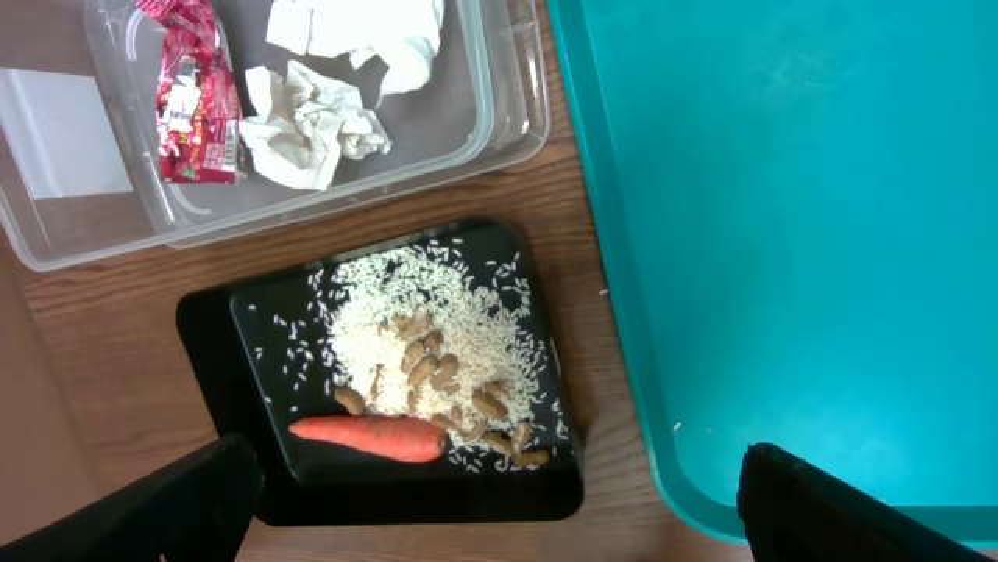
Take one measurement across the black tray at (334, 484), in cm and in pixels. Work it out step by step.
Real size ≈ 19.4 cm
Edge pixels: (344, 252), (414, 522)
Size in the image = √((414 − 344)² + (522 − 252)²) = 279 px
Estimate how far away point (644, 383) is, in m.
0.292
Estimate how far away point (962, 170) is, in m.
0.229
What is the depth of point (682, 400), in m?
0.297
